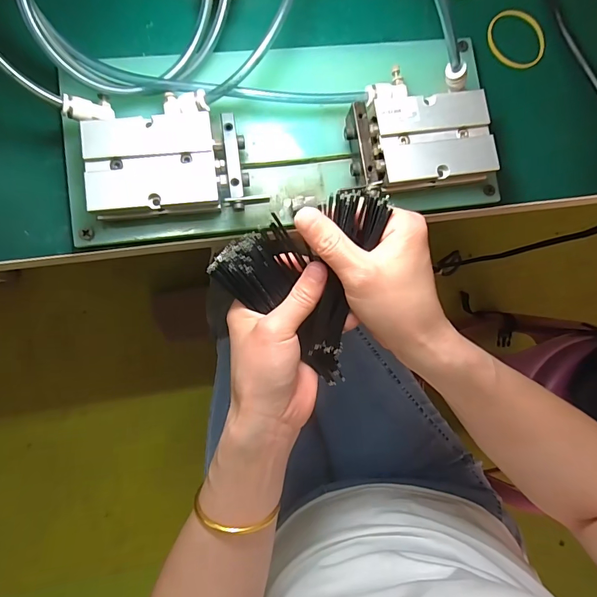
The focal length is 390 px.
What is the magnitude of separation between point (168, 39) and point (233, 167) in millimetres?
112

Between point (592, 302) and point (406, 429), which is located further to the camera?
point (592, 302)

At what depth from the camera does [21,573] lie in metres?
0.918

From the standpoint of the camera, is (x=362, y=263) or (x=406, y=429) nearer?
(x=362, y=263)

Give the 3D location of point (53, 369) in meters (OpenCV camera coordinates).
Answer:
(-0.591, 0.170, 0.941)

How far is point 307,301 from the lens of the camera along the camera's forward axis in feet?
0.792

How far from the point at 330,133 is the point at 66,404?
38.14 inches

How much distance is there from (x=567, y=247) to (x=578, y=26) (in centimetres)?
105.9

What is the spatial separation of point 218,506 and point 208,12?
1.019 feet

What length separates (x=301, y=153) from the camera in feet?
0.856

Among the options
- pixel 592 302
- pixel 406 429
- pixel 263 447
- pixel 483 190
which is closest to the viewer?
pixel 263 447

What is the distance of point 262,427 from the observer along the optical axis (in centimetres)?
23.8

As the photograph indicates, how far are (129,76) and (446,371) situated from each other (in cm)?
26.0

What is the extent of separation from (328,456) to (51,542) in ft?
2.743

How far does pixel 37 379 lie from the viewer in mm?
935

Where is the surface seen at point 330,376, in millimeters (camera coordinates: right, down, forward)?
(22, 53, 267)

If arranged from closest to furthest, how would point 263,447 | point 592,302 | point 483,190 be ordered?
point 263,447
point 483,190
point 592,302

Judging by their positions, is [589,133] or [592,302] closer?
[589,133]

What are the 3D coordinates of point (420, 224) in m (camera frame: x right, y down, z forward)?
(0.072, -0.043, 0.229)

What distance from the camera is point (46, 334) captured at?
939 mm

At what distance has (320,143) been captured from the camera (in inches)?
10.25

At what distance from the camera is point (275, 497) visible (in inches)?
10.36

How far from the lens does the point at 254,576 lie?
0.870 ft
